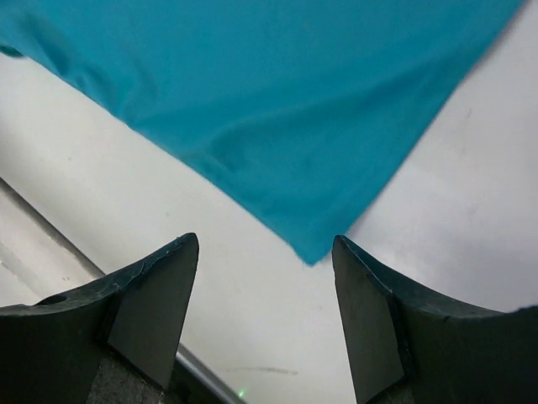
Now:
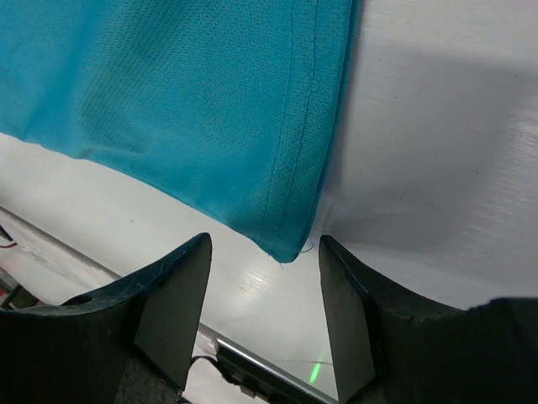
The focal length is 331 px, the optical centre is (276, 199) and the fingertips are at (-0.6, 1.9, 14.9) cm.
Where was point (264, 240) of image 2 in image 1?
[304, 246]
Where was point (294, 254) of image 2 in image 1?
[319, 258]
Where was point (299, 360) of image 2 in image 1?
[247, 368]
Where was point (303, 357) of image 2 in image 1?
[252, 364]
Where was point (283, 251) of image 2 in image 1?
[314, 255]
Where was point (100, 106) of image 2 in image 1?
[235, 137]
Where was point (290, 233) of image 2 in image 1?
[326, 242]
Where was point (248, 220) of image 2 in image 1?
[302, 231]
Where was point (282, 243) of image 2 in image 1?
[316, 249]
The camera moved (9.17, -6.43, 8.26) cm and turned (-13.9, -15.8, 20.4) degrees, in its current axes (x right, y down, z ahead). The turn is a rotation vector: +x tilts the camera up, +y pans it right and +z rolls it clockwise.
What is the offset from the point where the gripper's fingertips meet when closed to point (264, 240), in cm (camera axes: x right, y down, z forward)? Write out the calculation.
In image 1: (304, 246)
Lens distortion: small
Corrected for the turn = (304, 246) rotated by (13.9, 15.8, -20.4) degrees = (400, 136)
Shift in x = 400 - 264 = 136 px
Pixels from centre = 400 - 276 = 124 px
Depth = (focal length * move right - pixels from centre * move ahead) / shift = (331 * 9.17 - 124 * 8.26) / 136 = (3035.27 - 1024.24) / 136 = 2011.03 / 136 = 14.8 cm
Right of the camera = (x - centre x) * depth / focal length = (264 - 276) * 14.8 / 331 = -0.5 cm
Down from the camera = (y - centre y) * depth / focal length = (240 - 199) * 14.8 / 331 = 1.8 cm
From the fingertips = (right, down, depth) - fingertips = (-0.5, 1.8, 14.8) - (-0.6, 1.9, 14.9) = (0.1, -0.1, -0.1) cm
Between the fingers? yes
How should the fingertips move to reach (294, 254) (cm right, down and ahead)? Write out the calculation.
In image 1: (319, 258)
Lens distortion: small
Corrected for the turn = (319, 258) rotated by (13.9, 15.8, -20.4) degrees = (421, 143)
Shift in x = 421 - 294 = 127 px
Pixels from centre = 421 - 276 = 145 px
Depth = (focal length * move right - pixels from centre * move ahead) / shift = (331 * 9.17 - 145 * 8.26) / 127 = (3035.27 - 1197.7) / 127 = 1837.57 / 127 = 14.5 cm
Right of the camera = (x - centre x) * depth / focal length = (294 - 276) * 14.5 / 331 = 0.8 cm
Down from the camera = (y - centre y) * depth / focal length = (254 - 199) * 14.5 / 331 = 2.4 cm
From the fingertips = (right, down, depth) - fingertips = (0.8, 2.4, 14.5) - (-0.6, 1.9, 14.9) = (1.4, 0.5, -0.4) cm
Between the fingers? yes
